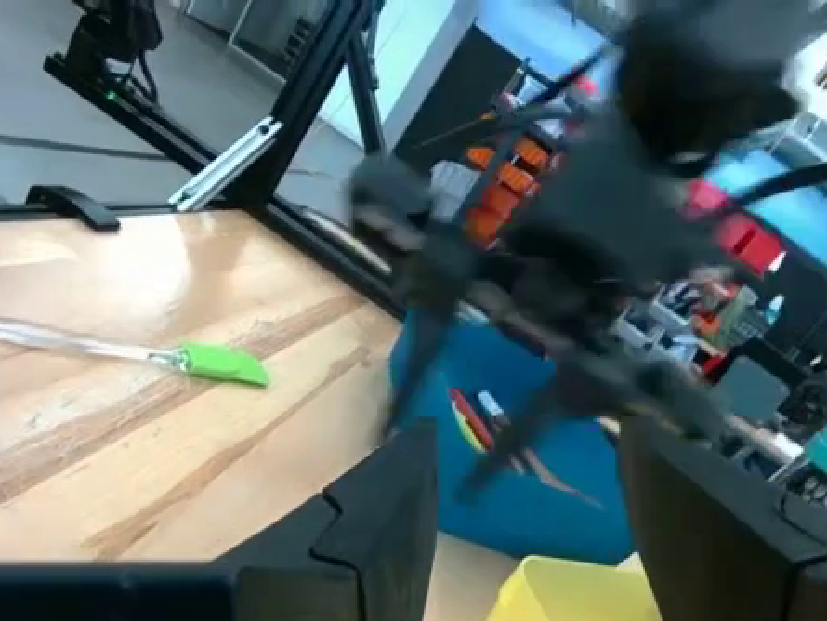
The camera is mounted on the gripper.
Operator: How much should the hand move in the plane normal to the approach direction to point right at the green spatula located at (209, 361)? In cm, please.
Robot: left 18.5cm, down 9.9cm
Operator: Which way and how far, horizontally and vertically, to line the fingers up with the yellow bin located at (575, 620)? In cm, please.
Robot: right 5.1cm, down 22.5cm
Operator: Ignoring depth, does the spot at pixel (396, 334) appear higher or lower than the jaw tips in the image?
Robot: higher
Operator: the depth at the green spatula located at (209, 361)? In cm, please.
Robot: 40.0cm
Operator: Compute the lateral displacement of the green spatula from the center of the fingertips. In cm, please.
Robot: left 18.5cm
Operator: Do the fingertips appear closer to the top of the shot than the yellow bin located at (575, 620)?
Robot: yes
